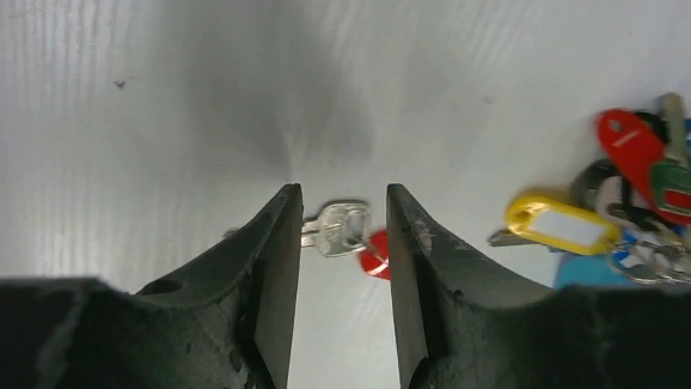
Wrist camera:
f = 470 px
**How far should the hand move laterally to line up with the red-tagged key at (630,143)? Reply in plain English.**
Close to 4.4 inches right.

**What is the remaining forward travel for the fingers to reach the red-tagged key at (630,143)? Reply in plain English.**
Approx. 1.2 inches.

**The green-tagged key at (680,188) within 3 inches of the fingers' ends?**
No.

